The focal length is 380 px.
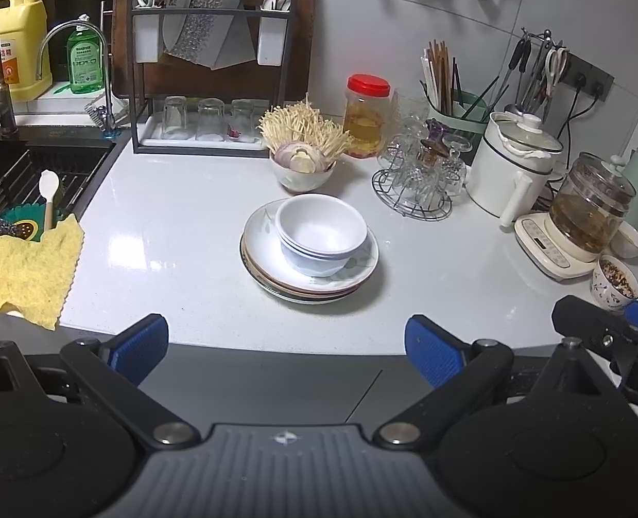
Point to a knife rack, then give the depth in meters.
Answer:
(211,56), 0.612 meters

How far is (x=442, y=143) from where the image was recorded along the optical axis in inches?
27.91

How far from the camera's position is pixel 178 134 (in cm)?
75.8

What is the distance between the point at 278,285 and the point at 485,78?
754 mm

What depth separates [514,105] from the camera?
80.0cm

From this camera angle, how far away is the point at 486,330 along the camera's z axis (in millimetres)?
540

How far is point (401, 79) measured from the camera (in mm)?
819

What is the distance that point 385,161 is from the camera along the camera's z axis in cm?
84.1

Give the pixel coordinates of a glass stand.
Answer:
[417, 184]

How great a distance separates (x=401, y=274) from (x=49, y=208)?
663 millimetres

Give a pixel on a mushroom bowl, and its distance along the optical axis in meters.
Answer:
(302,164), 0.623 meters

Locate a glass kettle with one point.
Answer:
(592, 215)

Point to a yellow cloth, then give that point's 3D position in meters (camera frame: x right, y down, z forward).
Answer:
(16, 267), at (-0.433, 0.021, 0.432)

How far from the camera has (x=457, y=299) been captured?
0.575 meters

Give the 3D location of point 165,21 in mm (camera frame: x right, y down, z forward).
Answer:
(-261, -409, 537)

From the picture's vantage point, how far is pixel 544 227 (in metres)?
0.720

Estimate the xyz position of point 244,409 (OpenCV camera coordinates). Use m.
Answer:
(-0.107, 0.224, 0.536)

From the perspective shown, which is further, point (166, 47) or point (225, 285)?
point (166, 47)

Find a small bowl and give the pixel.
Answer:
(613, 280)

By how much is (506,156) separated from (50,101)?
1083 mm

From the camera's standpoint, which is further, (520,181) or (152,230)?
(520,181)

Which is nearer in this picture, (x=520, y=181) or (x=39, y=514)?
(x=39, y=514)

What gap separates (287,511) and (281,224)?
1.570 feet
